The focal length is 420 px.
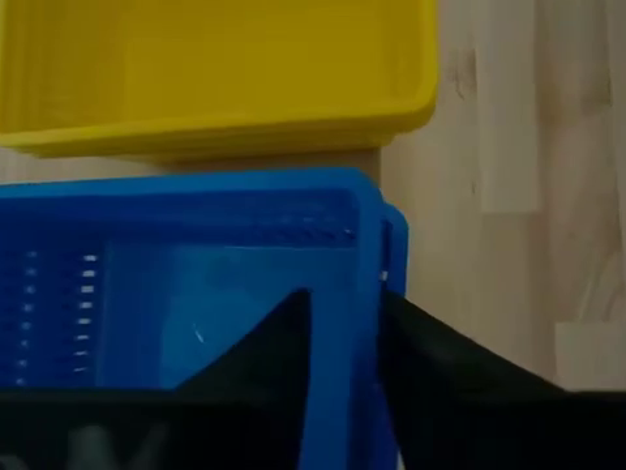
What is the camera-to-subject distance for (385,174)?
333 millimetres

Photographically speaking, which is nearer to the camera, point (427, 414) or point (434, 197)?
point (427, 414)

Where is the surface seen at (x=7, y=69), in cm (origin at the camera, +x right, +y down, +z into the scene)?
(-12.4, -6.7, 17.0)

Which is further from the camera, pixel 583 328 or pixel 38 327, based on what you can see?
pixel 583 328

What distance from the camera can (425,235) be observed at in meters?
0.321

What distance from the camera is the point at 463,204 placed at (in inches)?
12.53

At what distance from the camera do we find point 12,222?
154mm

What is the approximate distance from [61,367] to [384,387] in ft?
0.488

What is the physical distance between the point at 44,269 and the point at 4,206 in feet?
0.111

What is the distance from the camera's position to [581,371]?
0.950 feet

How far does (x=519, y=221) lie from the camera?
1.014ft

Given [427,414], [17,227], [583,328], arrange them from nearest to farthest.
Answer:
1. [427,414]
2. [17,227]
3. [583,328]

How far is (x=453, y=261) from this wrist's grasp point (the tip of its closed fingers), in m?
0.227

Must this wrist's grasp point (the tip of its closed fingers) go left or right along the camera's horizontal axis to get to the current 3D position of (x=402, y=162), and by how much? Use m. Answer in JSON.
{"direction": "right", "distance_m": 0.060}

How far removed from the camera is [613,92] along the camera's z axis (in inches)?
12.05

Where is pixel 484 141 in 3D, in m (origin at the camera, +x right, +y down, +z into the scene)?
(0.130, -0.071, 0.320)

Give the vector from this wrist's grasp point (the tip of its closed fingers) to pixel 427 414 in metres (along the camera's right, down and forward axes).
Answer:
(0.010, 0.011, -0.037)

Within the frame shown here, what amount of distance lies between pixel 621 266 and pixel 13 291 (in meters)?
0.354

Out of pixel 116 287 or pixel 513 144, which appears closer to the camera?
pixel 116 287

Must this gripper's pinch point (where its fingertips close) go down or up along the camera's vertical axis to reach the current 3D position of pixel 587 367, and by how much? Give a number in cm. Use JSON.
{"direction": "down", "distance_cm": 7.1}

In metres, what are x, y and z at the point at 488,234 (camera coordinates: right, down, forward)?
(0.130, 0.000, 0.312)

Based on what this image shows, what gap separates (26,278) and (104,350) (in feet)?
0.158

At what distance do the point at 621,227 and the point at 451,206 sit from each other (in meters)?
0.116

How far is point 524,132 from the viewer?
1.034ft

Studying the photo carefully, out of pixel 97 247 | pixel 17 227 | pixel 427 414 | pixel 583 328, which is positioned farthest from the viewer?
pixel 583 328

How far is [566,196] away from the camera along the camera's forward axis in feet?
0.999

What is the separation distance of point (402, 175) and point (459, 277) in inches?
3.49
